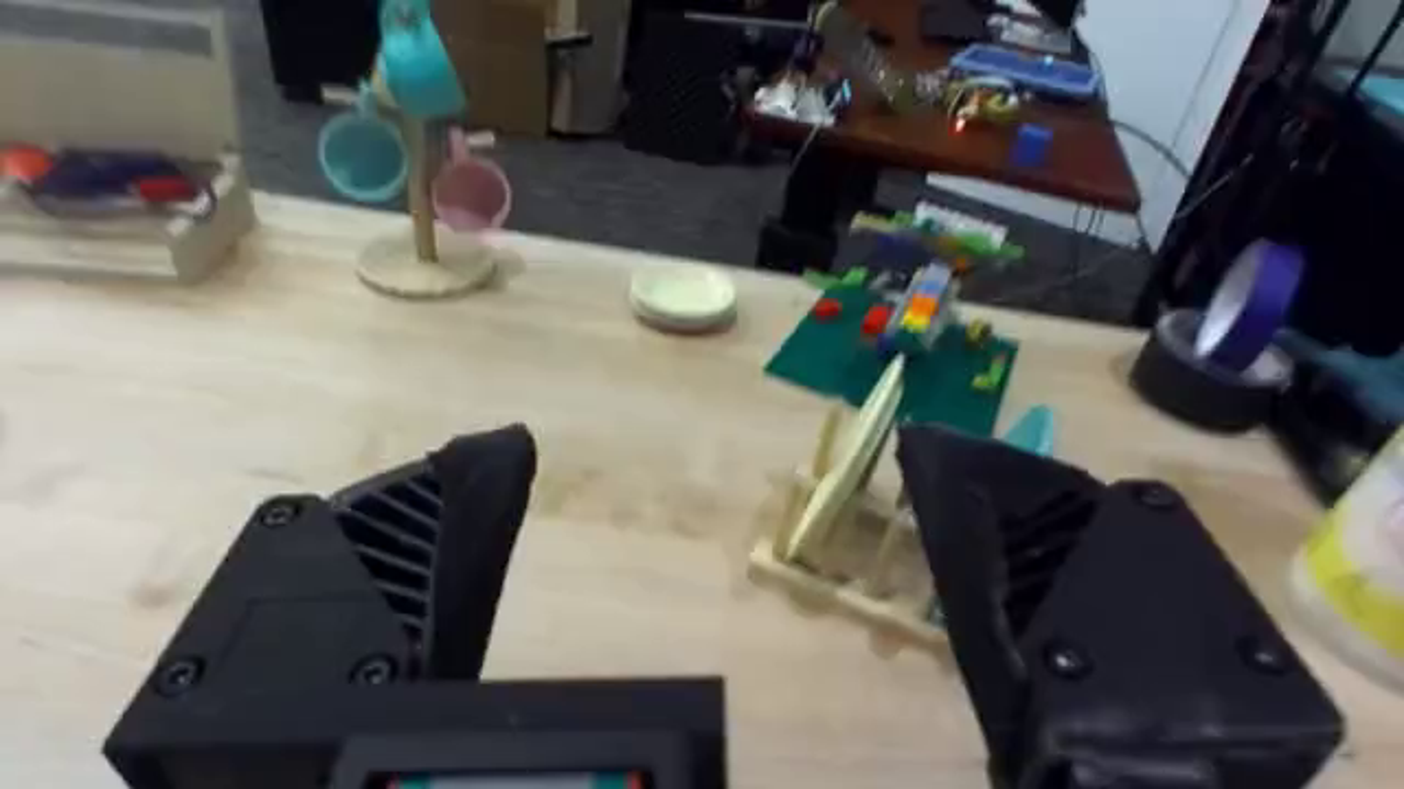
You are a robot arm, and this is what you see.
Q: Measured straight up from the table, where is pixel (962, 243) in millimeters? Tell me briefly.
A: Its height is 98 millimeters.
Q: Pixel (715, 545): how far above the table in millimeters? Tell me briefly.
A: It's 0 millimeters up.
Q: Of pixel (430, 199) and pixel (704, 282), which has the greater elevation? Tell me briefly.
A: It's pixel (430, 199).
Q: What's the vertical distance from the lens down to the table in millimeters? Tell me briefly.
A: It's 326 millimeters up.
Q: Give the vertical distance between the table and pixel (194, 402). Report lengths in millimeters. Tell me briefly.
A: It's 0 millimeters up.
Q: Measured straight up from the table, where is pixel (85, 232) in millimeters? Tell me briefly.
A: It's 30 millimeters up.
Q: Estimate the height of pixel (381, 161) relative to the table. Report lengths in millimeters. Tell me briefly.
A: Its height is 92 millimeters.
